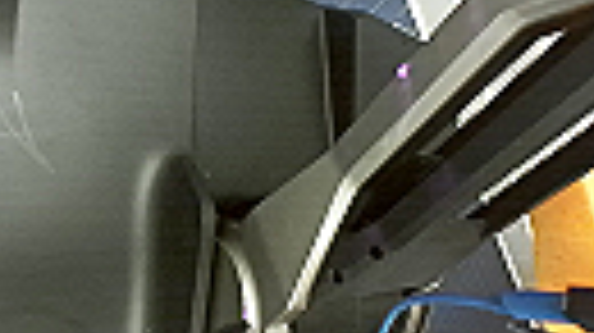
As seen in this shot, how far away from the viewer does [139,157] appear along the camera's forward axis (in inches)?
11.79

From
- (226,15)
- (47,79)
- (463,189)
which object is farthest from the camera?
(226,15)

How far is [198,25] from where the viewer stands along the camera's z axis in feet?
1.253

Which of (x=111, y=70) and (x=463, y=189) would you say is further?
(x=111, y=70)

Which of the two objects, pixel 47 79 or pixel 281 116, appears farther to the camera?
pixel 281 116

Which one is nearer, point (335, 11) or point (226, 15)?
point (226, 15)

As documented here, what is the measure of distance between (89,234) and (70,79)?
105mm

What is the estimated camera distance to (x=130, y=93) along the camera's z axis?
30.0 cm

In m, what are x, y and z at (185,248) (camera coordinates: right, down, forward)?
(-0.079, 0.058, 0.288)

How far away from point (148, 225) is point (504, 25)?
25.2 centimetres

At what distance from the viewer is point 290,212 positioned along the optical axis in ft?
0.850

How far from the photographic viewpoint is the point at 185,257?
0.941 feet

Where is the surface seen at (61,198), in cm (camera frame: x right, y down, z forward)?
(-15.3, 2.1, 26.7)

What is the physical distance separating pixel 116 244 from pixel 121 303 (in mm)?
42

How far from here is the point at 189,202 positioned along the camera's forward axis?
292 mm

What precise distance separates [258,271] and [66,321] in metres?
0.128

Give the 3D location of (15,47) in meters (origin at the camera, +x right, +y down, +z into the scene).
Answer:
(-0.174, -0.074, 0.257)

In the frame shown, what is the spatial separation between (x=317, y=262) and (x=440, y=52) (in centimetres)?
13.5

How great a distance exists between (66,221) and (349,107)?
0.976 feet

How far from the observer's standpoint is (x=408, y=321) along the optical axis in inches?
14.48

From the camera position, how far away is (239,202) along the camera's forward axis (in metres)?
0.381

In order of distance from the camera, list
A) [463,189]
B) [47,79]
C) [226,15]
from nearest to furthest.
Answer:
[463,189]
[47,79]
[226,15]

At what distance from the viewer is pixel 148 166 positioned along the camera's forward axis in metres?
0.302
